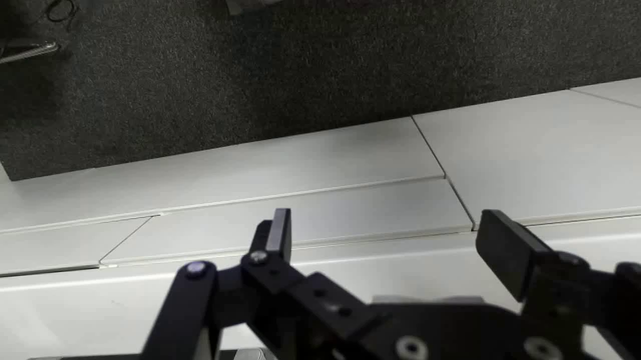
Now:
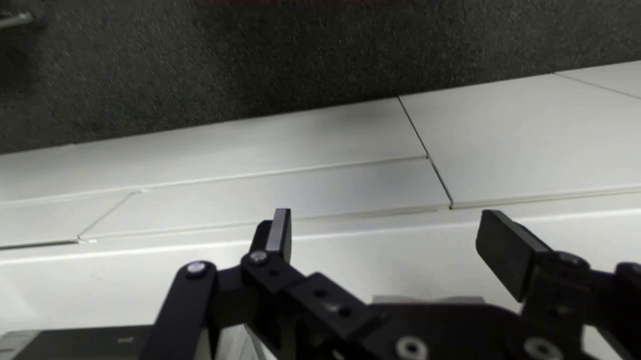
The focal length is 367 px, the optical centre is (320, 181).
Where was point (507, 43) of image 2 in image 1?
[520, 60]
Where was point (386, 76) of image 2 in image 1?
[399, 95]
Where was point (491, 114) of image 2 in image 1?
[506, 131]
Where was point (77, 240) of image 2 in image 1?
[98, 265]
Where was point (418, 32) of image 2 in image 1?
[430, 52]
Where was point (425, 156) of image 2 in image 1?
[443, 176]
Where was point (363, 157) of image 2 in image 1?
[379, 178]
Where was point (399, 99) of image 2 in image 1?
[413, 118]
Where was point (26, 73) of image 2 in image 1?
[50, 101]
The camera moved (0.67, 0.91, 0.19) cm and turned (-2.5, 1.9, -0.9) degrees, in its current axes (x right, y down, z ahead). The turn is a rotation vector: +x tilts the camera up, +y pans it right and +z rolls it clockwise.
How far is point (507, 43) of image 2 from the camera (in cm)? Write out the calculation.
Match in image 1: (520, 60)
Lens distortion: small
With the camera's turn undone = (520, 60) rotated by (2.5, -1.9, 0.9) degrees = (509, 47)
Parallax in y = 47 − 43 = 4 px, too small to triangulate
Depth ≈ 94.0 cm
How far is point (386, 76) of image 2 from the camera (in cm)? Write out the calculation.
Match in image 1: (399, 95)
Lens distortion: small
With the camera's turn undone = (399, 95) rotated by (2.5, -1.9, 0.9) degrees = (389, 80)
Parallax in y = 80 − 76 = 4 px, too small to triangulate
Depth ≈ 99.9 cm
